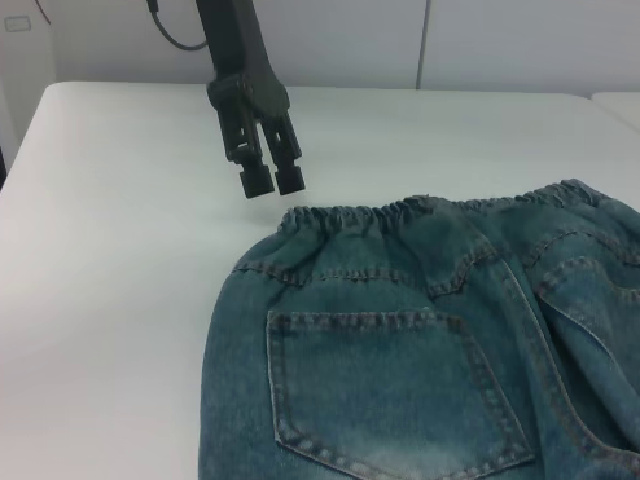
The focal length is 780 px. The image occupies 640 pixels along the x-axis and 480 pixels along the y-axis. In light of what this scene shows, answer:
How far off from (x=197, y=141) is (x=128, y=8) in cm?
20.4

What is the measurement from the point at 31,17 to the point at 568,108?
1.03 metres

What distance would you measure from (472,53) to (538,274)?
0.46m

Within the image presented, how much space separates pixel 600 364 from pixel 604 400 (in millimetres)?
20

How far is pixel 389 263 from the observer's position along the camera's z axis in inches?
19.65

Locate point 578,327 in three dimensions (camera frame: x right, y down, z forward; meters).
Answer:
(0.136, 0.046, 0.411)

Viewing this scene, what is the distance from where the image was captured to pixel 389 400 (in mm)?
392

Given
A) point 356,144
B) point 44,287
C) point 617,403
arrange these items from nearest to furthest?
point 617,403 < point 44,287 < point 356,144

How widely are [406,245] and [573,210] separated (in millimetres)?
129

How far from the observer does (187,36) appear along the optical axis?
834mm

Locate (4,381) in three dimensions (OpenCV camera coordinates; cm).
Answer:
(-15.6, 7.0, 40.0)

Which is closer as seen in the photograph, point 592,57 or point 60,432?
point 60,432

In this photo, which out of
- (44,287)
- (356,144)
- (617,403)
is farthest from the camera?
(356,144)

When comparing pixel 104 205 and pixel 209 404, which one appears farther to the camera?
pixel 104 205

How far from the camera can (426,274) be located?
19.51 inches

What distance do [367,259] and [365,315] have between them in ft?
0.18

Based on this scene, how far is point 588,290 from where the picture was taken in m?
0.43

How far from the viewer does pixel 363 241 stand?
516mm

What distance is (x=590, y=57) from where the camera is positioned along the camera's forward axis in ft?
2.91

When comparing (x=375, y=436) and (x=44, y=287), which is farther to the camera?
(x=44, y=287)

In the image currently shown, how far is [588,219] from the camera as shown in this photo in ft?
1.79

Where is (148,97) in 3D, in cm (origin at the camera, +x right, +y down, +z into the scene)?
(-17.6, -14.6, 80.8)

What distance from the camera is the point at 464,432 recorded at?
1.229 feet
